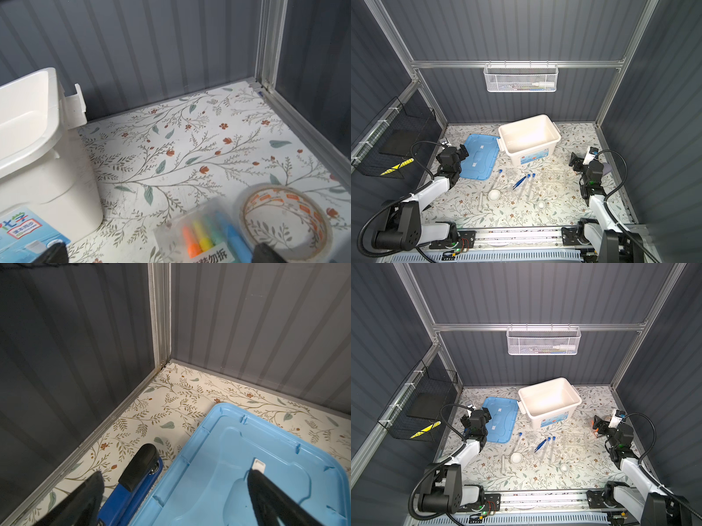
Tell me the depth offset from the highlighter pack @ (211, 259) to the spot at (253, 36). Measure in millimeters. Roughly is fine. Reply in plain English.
by 276 mm

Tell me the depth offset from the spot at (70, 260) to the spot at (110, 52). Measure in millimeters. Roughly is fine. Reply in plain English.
by 200 mm

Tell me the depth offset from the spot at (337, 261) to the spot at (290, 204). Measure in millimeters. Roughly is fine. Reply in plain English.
by 49 mm

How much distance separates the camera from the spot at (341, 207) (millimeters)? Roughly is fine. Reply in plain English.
252 mm.

